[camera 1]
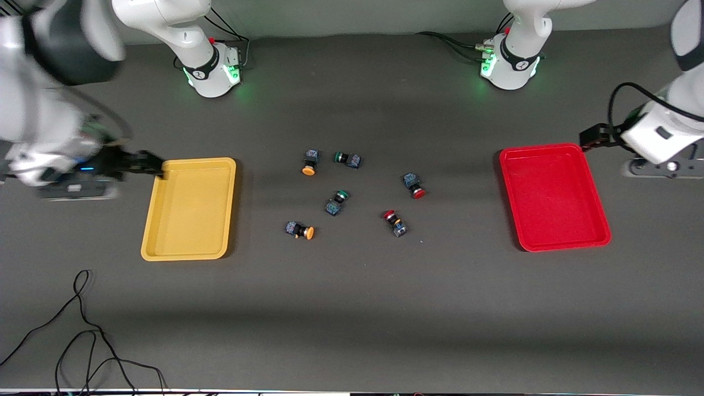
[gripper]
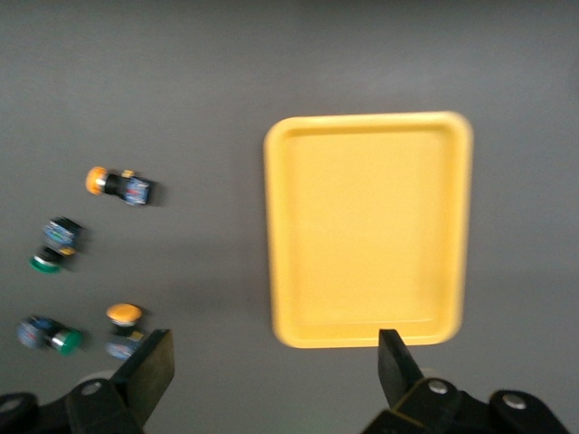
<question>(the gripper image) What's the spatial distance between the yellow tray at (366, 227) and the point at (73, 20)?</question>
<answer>488 mm</answer>
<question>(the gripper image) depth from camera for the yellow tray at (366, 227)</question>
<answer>510 mm</answer>
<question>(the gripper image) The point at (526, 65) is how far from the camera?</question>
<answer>461 mm</answer>
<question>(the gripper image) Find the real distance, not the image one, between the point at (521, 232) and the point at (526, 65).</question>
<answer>232 mm</answer>
